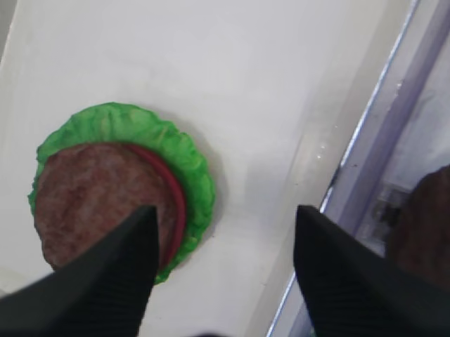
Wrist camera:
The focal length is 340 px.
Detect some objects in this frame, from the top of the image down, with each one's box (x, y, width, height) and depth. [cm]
- green lettuce leaf: [28, 103, 187, 181], 21.3 cm
- brown burger patty: [34, 143, 142, 125], 19.0 cm
- red tomato slice: [126, 144, 60, 124], 20.1 cm
- brown burger patty: [386, 166, 64, 124], 17.5 cm

